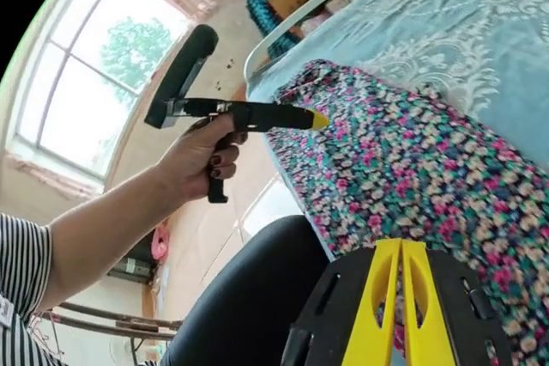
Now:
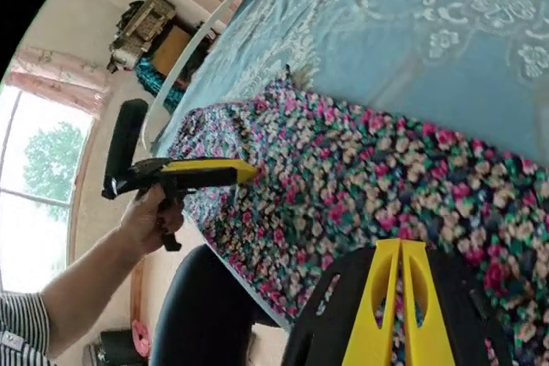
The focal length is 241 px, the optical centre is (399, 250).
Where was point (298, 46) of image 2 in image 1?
[468, 51]
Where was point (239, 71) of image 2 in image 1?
[386, 43]
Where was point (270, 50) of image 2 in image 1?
[430, 37]
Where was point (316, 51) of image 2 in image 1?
[494, 68]
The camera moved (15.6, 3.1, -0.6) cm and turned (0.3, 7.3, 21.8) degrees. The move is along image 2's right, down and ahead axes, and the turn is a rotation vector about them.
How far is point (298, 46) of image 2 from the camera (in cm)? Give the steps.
Match in image 1: (468, 51)
Lens distortion: too large to triangulate
Depth by eye ~ 38.9 cm
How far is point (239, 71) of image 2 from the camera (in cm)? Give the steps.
Match in image 1: (386, 43)
Lens distortion: too large to triangulate
Depth by eye ~ 47.2 cm
